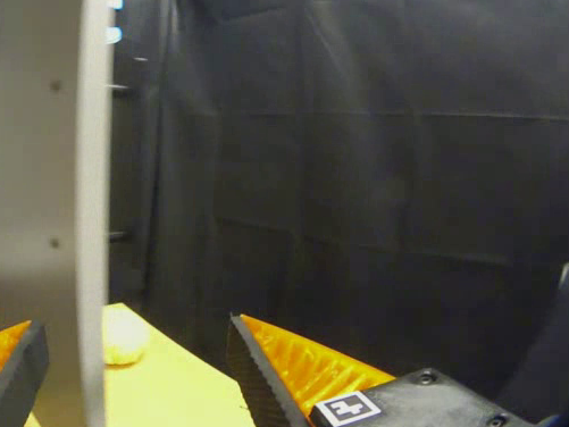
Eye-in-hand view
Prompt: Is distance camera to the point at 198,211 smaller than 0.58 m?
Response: no

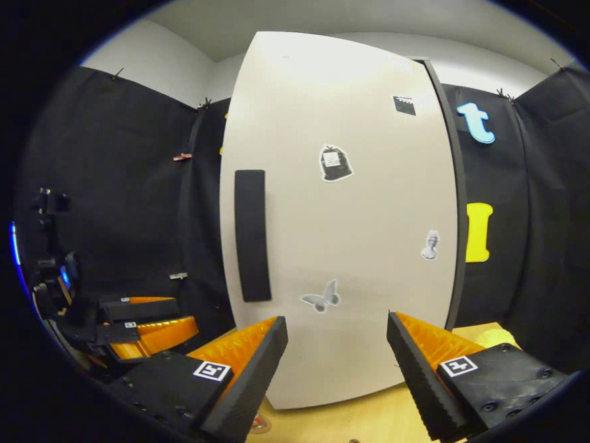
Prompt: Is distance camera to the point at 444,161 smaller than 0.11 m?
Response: no

